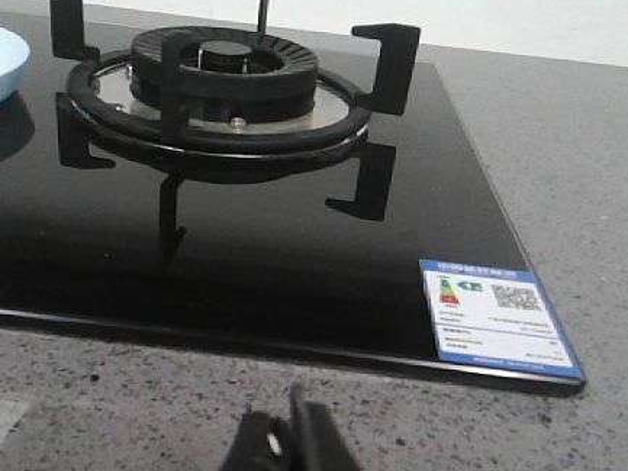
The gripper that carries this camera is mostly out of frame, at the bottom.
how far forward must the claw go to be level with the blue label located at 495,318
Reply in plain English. The fingertips would come level with the blue label located at 495,318 after a forward move of 13.5cm.
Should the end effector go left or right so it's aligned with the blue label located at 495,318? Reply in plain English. To bring the tool in line with the blue label located at 495,318, nudge it right.
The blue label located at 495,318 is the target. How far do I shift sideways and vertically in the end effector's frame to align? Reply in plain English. The sideways and vertical offset from the gripper's axis to the blue label located at 495,318 is 7.5cm to the right and 3.5cm down.
